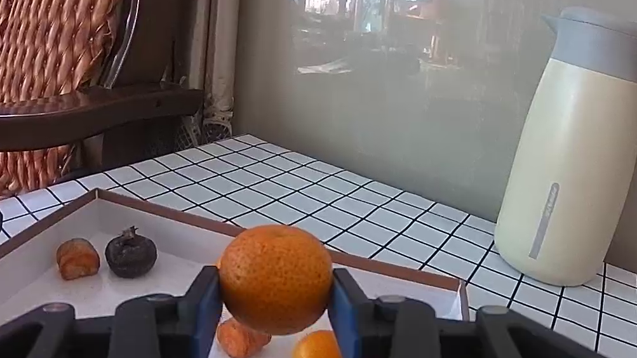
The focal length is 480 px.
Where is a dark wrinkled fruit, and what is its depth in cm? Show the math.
Pixel: (129, 255)
Endpoints: (119, 235), (144, 274)
Apparent span = sqrt((144 - 119)^2 + (274 - 235)^2) = 46 px
Real span ≈ 3.8 cm
Distance from the camera = focal length * real span / apparent span = 480 * 3.8 / 46 = 39.7 cm
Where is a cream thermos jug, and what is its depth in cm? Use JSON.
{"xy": [574, 160], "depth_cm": 38.3}
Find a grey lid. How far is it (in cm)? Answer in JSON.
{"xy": [581, 14], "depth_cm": 36.5}
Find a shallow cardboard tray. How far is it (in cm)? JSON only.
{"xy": [13, 278], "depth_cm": 32.4}
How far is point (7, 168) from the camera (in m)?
0.872
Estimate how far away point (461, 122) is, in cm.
59.4
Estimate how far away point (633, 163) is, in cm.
37.5
